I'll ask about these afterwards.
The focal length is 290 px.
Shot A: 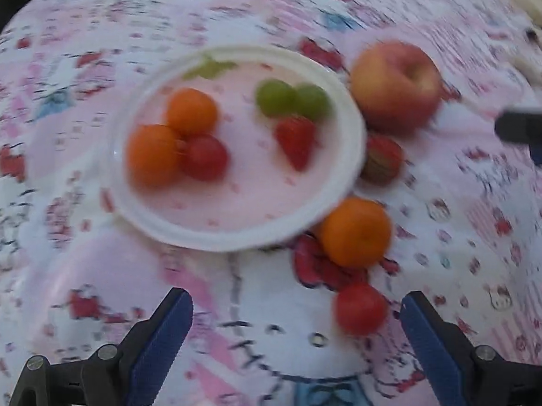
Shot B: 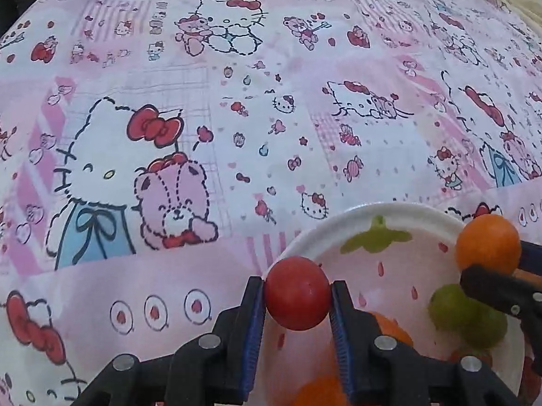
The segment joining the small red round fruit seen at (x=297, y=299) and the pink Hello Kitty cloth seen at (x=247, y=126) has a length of 129 millimetres.
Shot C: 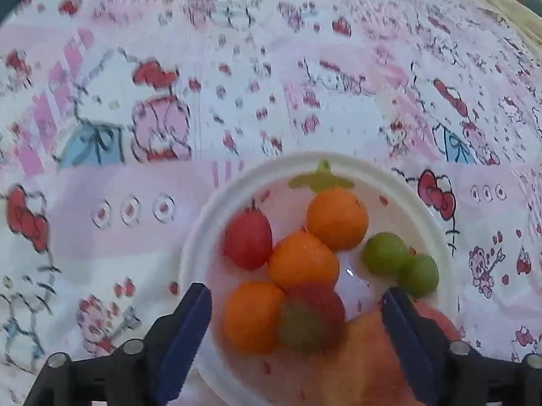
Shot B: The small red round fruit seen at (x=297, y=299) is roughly 26 millimetres across.
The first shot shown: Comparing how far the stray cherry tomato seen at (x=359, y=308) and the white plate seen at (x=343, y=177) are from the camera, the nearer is the stray cherry tomato.
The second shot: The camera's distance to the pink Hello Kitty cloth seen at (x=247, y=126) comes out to 187 millimetres.
